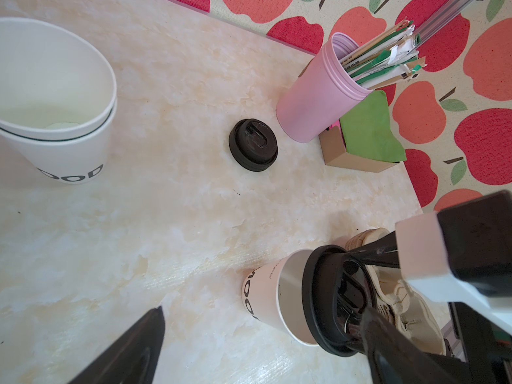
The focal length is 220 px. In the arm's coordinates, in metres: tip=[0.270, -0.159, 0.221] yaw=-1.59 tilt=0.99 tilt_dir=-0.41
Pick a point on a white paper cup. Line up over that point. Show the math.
White paper cup: pixel (267, 298)
Where the gripper would land: (172, 303)
Gap right in the image ≈ 0.078 m
Gap up in the image ≈ 0.004 m
Image right, in the arm's axes = (cos(yaw), sin(yaw)) = (cos(-1.59), sin(-1.59)) = (-0.019, -1.000)
Image up, in the arm's axes = (-sin(yaw), cos(yaw)) = (1.000, -0.019)
Move = gap right × image right + gap up × image up = 0.078 × (-0.019, -1.000) + 0.004 × (1.000, -0.019) = (0.003, -0.078) m
Goal = tip + move = (0.270, -0.159) + (0.003, -0.078) = (0.273, -0.237) m
Distance to move = √(0.003² + (-0.078)²) = 0.078 m
Lined up before the move (within 0.02 m)? 0.078 ≥ 0.02, so no
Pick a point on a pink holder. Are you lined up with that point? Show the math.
Pink holder: pixel (317, 105)
Where the gripper would land: (172, 303)
Gap right in the image ≈ 0.175 m
Gap up in the image ≈ 0.290 m
Image right, in the arm's axes = (cos(yaw), sin(yaw)) = (cos(-1.59), sin(-1.59)) = (-0.019, -1.000)
Image up, in the arm's axes = (-sin(yaw), cos(yaw)) = (1.000, -0.019)
Move = gap right × image right + gap up × image up = 0.175 × (-0.019, -1.000) + 0.290 × (1.000, -0.019) = (0.287, -0.181) m
Goal = tip + move = (0.270, -0.159) + (0.287, -0.181) = (0.557, -0.340) m
Distance to move = √(0.287² + (-0.181)²) = 0.339 m
Lined up (within 0.02 m)? 0.339 ≥ 0.02, so no
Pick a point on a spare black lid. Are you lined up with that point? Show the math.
Spare black lid: pixel (253, 144)
Where the gripper would land: (172, 303)
Gap right in the image ≈ 0.085 m
Gap up in the image ≈ 0.221 m
Image right, in the arm's axes = (cos(yaw), sin(yaw)) = (cos(-1.59), sin(-1.59)) = (-0.019, -1.000)
Image up, in the arm's axes = (-sin(yaw), cos(yaw)) = (1.000, -0.019)
Move = gap right × image right + gap up × image up = 0.085 × (-0.019, -1.000) + 0.221 × (1.000, -0.019) = (0.219, -0.089) m
Goal = tip + move = (0.270, -0.159) + (0.219, -0.089) = (0.489, -0.248) m
Distance to move = √(0.219² + (-0.089)²) = 0.236 m
Lined up (within 0.02 m)? 0.236 ≥ 0.02, so no
